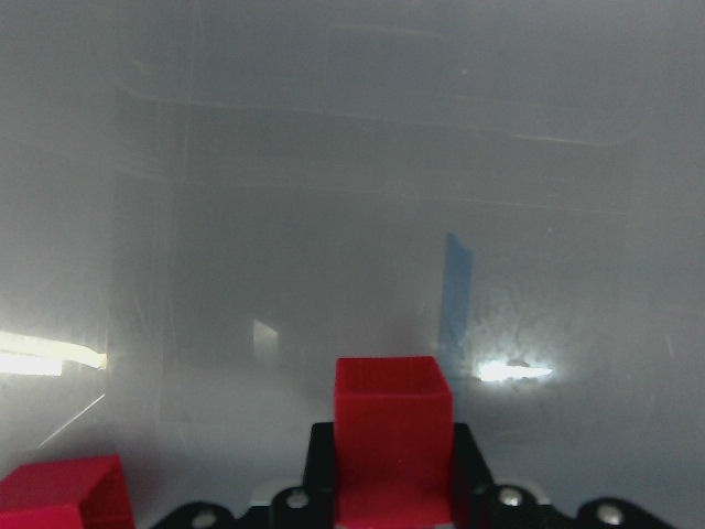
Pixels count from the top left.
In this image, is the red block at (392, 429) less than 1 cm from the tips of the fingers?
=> No.
